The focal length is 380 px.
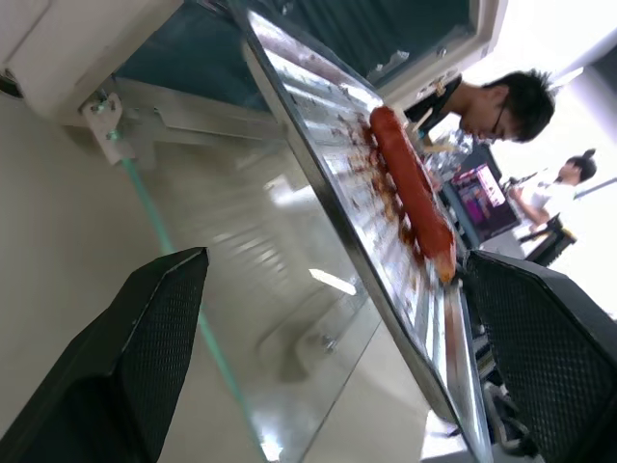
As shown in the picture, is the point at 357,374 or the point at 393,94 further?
the point at 393,94

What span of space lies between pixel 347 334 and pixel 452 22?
284 mm

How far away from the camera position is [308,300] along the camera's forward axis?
0.848ft

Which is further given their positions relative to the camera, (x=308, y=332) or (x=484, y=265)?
(x=308, y=332)

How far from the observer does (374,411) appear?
264mm

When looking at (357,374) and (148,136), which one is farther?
(357,374)

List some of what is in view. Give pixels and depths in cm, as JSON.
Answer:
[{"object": "lowered door", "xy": [259, 317], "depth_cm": 21.5}]

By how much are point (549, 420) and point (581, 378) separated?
1.2 cm

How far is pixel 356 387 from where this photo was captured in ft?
0.850

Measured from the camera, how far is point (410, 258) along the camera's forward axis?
16.9 centimetres

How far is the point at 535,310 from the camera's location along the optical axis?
0.073 meters

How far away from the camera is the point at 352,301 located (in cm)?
30.6

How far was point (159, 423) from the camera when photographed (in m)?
0.070

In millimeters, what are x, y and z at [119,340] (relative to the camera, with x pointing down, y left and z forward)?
(18, 30, 61)

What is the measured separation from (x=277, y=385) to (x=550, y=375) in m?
0.159

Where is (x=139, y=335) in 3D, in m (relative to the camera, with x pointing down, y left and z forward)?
(0.017, 0.029, 0.064)

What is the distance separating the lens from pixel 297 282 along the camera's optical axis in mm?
258

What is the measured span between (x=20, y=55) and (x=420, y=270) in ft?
0.608
